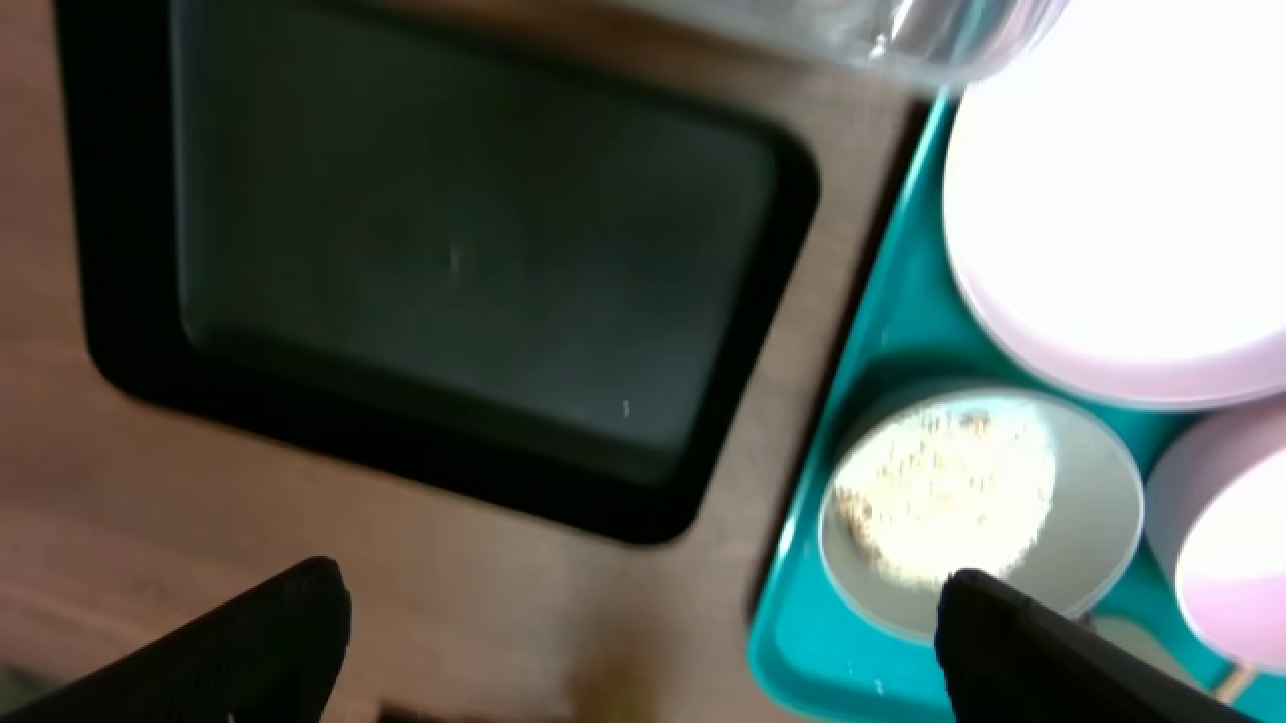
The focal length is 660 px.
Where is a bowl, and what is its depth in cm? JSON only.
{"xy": [1216, 491], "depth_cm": 23.9}
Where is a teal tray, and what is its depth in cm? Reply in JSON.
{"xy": [846, 673], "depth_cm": 35.5}
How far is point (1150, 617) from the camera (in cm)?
31.8
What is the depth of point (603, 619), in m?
0.363
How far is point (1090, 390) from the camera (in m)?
0.255
